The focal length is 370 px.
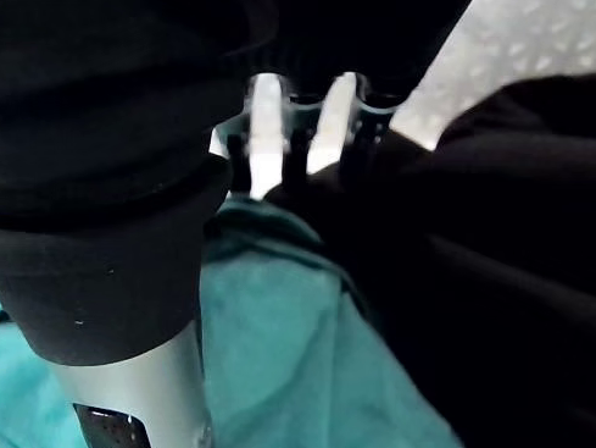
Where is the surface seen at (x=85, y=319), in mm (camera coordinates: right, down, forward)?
(-36, 16, 62)

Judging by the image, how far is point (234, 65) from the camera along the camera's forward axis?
0.212ft

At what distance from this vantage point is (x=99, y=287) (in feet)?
0.199

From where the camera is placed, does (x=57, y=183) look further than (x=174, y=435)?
No

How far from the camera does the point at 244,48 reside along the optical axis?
66 millimetres

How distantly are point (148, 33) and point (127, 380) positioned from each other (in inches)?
2.23

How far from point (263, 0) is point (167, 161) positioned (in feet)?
0.107

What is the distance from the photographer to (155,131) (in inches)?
2.04

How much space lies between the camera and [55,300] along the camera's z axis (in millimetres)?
61

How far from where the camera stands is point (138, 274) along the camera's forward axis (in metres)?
0.061

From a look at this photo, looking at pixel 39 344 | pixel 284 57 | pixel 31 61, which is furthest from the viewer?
pixel 284 57

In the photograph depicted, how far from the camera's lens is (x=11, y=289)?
0.061 meters

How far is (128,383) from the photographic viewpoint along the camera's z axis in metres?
0.067

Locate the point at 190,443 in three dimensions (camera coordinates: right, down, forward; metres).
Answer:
(-0.024, 0.049, 0.080)

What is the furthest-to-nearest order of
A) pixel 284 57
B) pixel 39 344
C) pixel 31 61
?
pixel 284 57, pixel 39 344, pixel 31 61

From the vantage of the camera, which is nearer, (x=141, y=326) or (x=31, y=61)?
(x=31, y=61)

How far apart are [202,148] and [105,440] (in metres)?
0.060

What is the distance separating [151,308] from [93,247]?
1.5 centimetres

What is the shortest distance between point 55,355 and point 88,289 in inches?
0.60

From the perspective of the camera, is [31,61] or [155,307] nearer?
[31,61]

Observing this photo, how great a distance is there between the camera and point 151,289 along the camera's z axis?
0.063 meters

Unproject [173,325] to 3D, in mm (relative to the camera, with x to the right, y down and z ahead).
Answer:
(-24, 19, 69)
